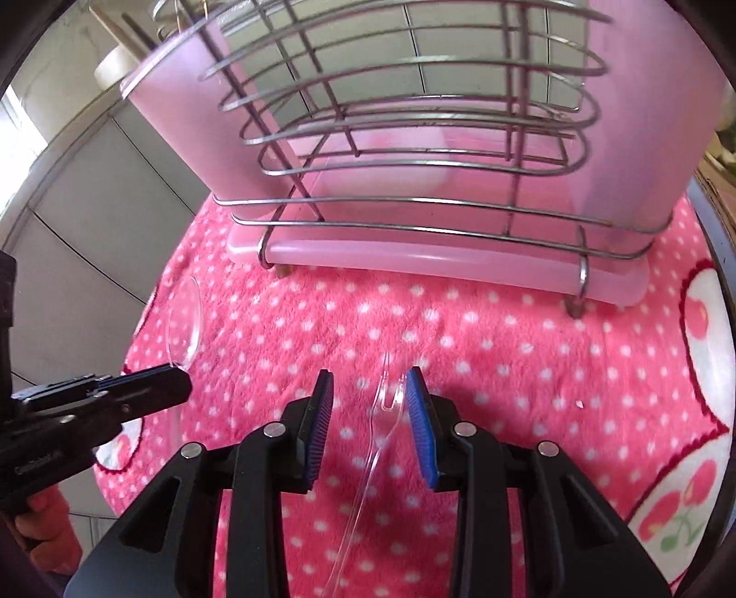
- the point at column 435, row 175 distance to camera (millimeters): 188
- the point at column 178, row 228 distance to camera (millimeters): 768
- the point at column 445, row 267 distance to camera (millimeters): 128
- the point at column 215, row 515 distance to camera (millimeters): 55
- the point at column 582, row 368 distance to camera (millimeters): 112
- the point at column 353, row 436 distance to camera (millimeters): 130
